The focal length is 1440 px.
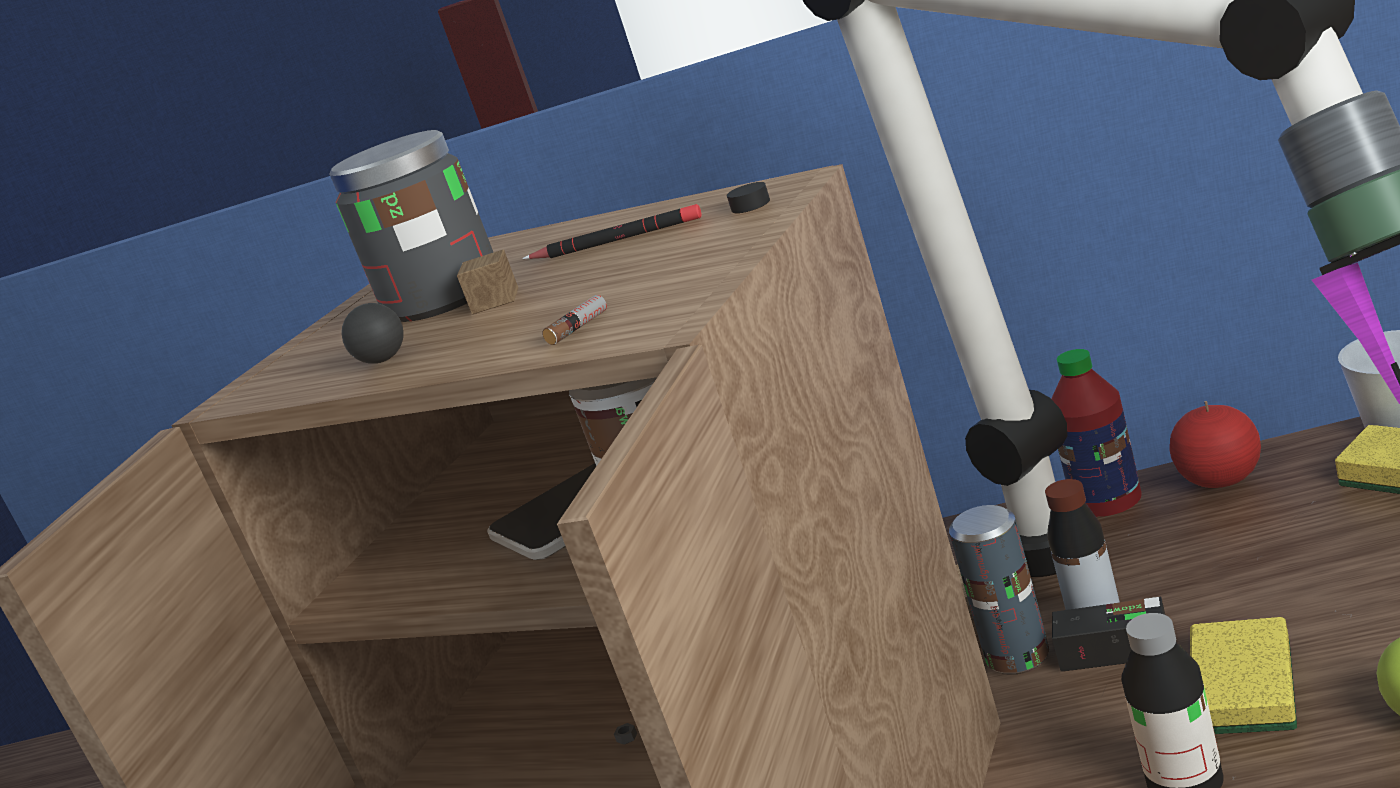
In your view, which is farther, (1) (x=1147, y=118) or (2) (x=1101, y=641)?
(1) (x=1147, y=118)

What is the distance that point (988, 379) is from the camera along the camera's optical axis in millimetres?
1235

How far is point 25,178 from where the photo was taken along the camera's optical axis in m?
3.651

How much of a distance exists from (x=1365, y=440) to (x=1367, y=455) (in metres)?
0.028

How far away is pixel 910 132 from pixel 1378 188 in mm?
374

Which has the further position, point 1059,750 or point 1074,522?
point 1074,522

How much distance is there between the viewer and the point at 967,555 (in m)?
1.130

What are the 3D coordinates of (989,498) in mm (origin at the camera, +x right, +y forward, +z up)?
(360, 1787, -130)

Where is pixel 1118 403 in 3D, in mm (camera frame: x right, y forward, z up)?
(384, 1318, -9)

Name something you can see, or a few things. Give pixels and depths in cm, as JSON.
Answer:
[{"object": "ball", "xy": [372, 333], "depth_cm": 84.3}, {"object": "battery", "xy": [574, 319], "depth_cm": 79.6}]

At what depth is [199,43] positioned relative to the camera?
4.192 m

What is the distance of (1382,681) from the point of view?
38.25 inches

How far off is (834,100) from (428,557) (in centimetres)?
85.1

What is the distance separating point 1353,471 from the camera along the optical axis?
49.34 inches

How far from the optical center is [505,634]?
3.736 feet

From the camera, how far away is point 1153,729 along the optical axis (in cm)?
96.0

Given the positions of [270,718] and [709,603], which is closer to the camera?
[709,603]

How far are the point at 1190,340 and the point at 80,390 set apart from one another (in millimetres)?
1366
